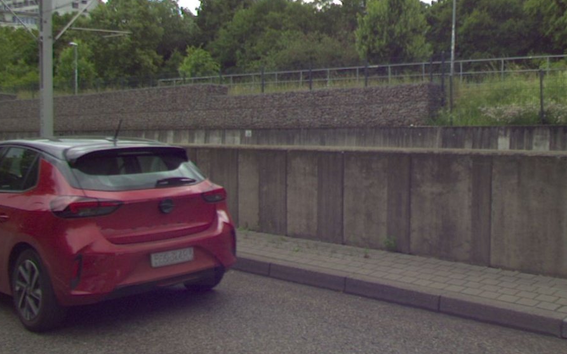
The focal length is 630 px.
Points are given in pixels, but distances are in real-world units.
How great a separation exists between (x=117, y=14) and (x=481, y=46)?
31209mm

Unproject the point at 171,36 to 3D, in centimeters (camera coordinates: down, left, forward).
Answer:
(-1361, 1096, 6311)

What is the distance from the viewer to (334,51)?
46.9 meters

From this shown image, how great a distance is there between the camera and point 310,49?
4471 cm

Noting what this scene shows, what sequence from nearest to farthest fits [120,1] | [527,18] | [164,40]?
1. [527,18]
2. [120,1]
3. [164,40]

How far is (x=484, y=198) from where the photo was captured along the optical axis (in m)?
5.72

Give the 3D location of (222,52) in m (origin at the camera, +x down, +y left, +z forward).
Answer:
(-10.95, 5.46, 57.39)

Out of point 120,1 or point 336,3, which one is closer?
point 336,3

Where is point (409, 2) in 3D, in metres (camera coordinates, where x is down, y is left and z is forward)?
(-7.38, -5.49, 26.66)

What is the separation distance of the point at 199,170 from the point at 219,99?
19581mm

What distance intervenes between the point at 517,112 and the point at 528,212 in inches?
401

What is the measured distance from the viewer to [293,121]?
68.1 ft

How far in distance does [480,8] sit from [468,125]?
29.8m

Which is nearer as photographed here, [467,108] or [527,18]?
[467,108]

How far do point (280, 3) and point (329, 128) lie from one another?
42.9m

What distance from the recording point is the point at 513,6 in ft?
139

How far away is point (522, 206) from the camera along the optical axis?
548cm

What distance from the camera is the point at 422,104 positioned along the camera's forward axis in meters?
17.0

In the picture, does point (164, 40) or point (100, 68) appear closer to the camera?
point (100, 68)

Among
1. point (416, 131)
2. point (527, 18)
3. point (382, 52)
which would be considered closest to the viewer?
point (416, 131)

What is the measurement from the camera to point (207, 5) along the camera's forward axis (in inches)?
2485

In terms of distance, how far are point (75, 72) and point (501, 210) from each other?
46.3 m

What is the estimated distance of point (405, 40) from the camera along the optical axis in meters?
26.4
